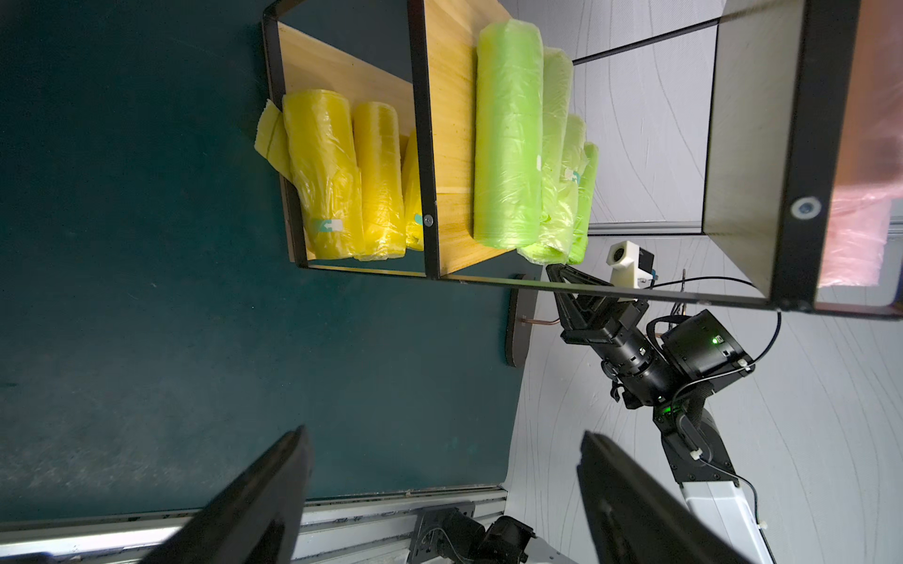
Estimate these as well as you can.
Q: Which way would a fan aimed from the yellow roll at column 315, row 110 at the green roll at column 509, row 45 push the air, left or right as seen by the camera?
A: right
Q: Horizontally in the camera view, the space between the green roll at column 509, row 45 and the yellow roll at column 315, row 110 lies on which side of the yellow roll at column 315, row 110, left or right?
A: right
